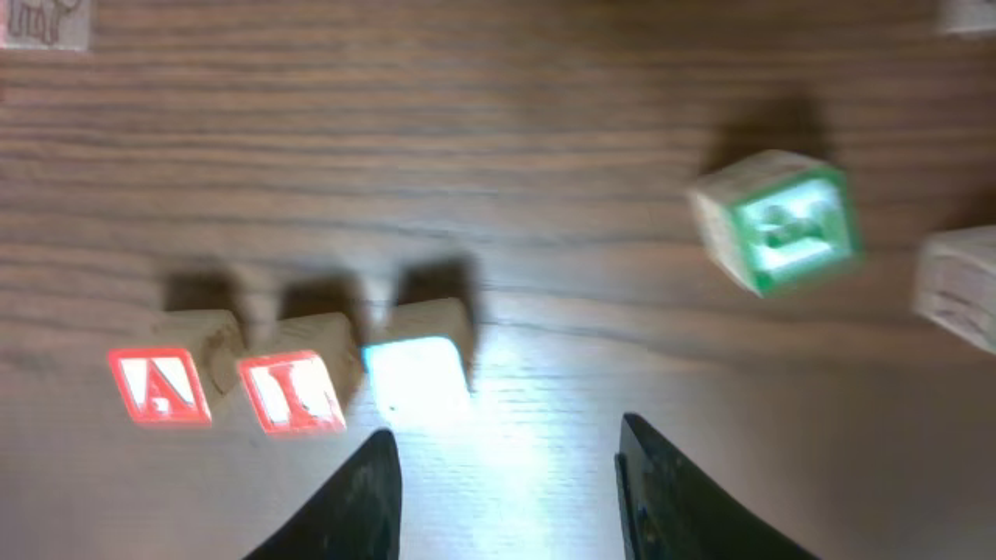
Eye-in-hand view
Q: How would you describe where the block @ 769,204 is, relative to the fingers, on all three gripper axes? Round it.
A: 8 cm to the right, then 3 cm up, then 6 cm forward
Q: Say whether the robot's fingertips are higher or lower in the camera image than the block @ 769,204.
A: lower
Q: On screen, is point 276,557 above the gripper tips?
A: no
